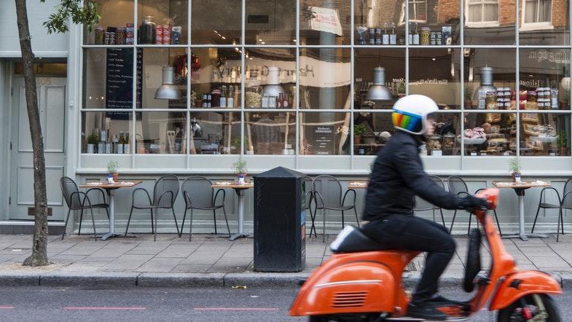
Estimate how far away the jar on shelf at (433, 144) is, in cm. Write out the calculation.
Edge pixels: (434, 134), (434, 156)
Actual size ≈ 37.6 cm
Apparent size = 156 − 134 = 22 px
Focal length ≈ 760 px
Depth = focal length × actual size ÷ apparent size = 760 × 37.6 ÷ 22 = 1298.9 cm
